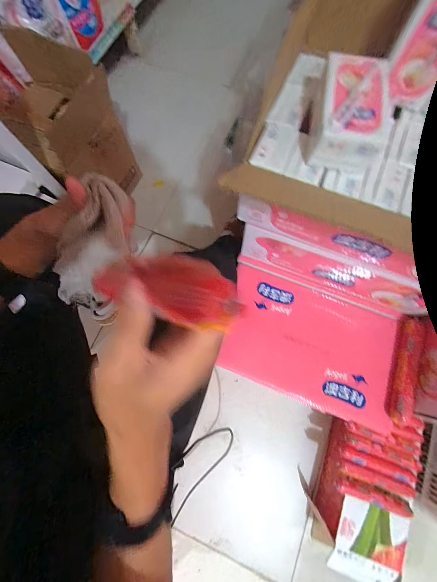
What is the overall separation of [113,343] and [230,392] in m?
0.67

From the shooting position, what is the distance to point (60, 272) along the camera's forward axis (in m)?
0.29

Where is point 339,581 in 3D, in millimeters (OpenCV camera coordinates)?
(309, 742, 604)

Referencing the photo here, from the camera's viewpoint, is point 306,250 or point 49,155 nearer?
point 306,250

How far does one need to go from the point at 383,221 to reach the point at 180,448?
411mm

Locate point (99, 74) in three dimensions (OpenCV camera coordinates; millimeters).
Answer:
(-318, -579, 630)

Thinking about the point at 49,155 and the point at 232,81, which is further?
the point at 232,81

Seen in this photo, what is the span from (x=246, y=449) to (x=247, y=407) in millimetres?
118

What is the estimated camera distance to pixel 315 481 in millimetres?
659

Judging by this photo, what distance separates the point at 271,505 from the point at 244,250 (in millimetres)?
722

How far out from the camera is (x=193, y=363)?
0.14 m

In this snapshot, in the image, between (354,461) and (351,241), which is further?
(354,461)

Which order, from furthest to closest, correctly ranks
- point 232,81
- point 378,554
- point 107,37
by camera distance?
point 232,81 > point 107,37 > point 378,554

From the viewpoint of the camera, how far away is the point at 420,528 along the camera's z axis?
0.66 meters

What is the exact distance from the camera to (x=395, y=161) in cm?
26.8

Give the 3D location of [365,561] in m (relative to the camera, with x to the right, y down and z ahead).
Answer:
(0.333, 0.613, 0.535)

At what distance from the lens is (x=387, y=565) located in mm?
527

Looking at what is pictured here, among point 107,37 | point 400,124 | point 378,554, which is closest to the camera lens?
point 400,124

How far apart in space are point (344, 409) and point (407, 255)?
0.912ft

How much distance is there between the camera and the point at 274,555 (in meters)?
0.63

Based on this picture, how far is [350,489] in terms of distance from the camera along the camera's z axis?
1.804 feet

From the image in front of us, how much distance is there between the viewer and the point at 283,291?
18.46 inches

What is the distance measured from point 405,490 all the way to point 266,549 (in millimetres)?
395
